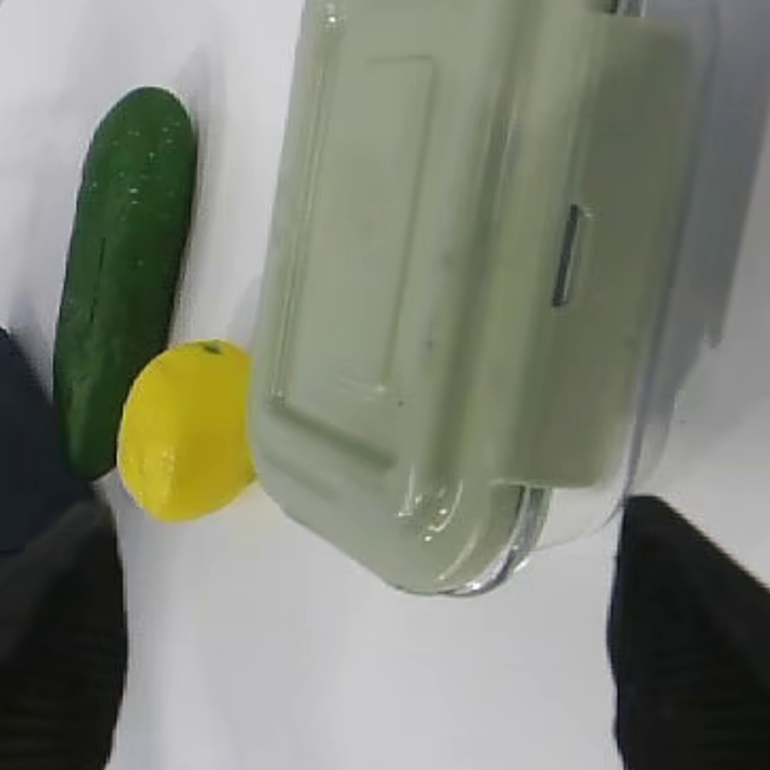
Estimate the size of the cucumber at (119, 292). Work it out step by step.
Real size ≈ 16.9 cm
Edge pixels: (89, 478), (154, 87)
Size in the image = √((154 − 89)² + (478 − 87)²) = 396 px
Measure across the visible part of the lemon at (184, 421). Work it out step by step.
Real size ≈ 5.9 cm
Edge pixels: (182, 347), (188, 518)
Size in the image = √((188 − 182)² + (518 − 347)²) = 171 px
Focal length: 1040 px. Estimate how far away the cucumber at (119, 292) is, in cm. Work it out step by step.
Distance = focal length × real size ÷ size in the image = 1040 × 16.9 ÷ 396 = 44.4 cm
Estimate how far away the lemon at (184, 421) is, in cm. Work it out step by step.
Distance = focal length × real size ÷ size in the image = 1040 × 5.9 ÷ 171 = 35.9 cm
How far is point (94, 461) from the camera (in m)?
0.451
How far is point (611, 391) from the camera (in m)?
0.197
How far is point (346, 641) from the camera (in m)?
0.322
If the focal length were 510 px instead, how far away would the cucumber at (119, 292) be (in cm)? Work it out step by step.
Distance = focal length × real size ÷ size in the image = 510 × 16.9 ÷ 396 = 21.8 cm
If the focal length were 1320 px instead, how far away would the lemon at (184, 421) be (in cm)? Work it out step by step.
Distance = focal length × real size ÷ size in the image = 1320 × 5.9 ÷ 171 = 45.5 cm
